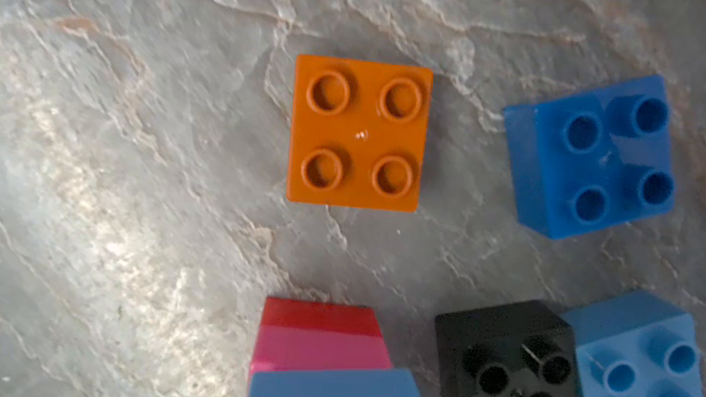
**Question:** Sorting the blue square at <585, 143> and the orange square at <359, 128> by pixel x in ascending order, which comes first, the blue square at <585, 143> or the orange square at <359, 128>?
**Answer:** the orange square

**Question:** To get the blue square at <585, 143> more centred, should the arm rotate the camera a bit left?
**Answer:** no

